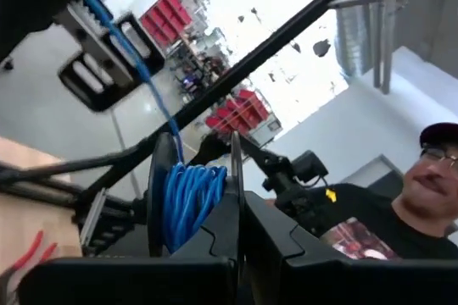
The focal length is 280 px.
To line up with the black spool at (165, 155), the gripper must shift left.
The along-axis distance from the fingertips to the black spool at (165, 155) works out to 2.1cm.
